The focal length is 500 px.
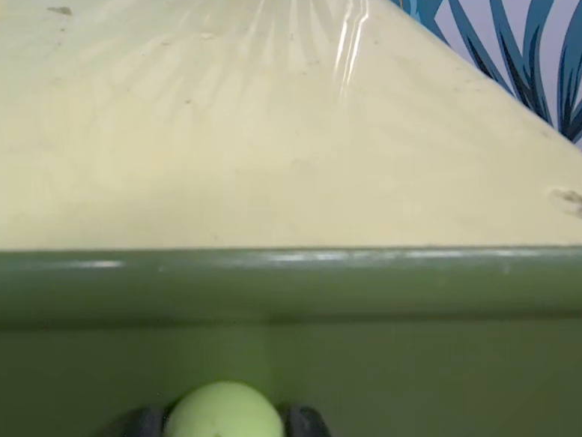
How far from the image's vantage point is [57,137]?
10.8 cm

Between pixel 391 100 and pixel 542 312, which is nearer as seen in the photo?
pixel 542 312

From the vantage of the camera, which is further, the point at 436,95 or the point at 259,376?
the point at 436,95

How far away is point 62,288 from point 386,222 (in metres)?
0.057

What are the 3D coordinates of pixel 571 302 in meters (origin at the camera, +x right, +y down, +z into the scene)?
(0.048, 0.013, 0.098)

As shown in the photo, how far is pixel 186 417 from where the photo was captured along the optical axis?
0.296 feet

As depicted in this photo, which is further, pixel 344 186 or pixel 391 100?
pixel 391 100

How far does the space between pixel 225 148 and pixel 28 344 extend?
2.10 inches

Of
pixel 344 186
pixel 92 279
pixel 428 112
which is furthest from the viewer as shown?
pixel 428 112

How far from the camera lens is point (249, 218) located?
0.092 meters

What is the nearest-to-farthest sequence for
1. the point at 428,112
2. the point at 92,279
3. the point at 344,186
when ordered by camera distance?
the point at 92,279 < the point at 344,186 < the point at 428,112

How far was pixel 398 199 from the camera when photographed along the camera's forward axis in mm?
103

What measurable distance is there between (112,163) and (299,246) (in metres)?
0.044

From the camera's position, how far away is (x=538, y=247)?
3.80 inches

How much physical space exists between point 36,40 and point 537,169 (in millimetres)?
148

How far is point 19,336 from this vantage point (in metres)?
0.083

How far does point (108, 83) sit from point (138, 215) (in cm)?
6.0

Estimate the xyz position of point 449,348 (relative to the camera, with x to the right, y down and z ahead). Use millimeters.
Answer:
(28, 21, 99)

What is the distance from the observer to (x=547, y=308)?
98 millimetres

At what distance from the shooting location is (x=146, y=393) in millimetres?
94

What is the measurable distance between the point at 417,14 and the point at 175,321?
2.002ft

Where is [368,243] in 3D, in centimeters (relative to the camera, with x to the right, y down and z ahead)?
(1.3, 0.4, 9.0)

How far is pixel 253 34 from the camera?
6.84 inches
